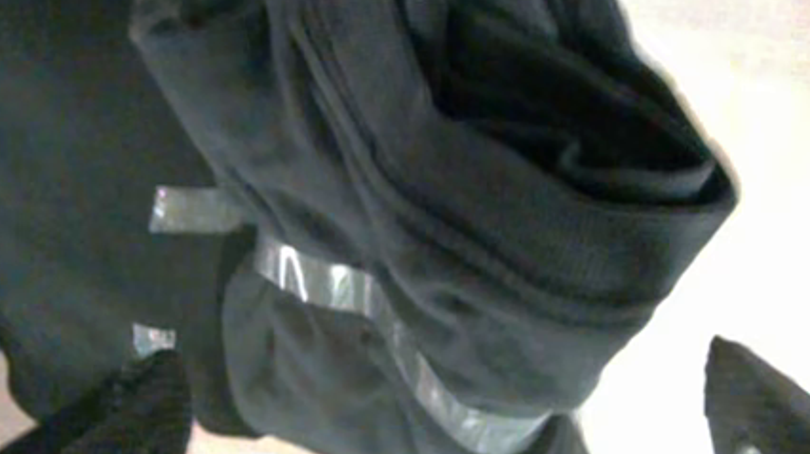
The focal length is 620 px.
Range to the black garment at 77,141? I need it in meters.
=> 0.170
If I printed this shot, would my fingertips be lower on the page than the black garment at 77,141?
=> yes
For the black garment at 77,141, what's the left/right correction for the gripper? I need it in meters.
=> 0.096 left
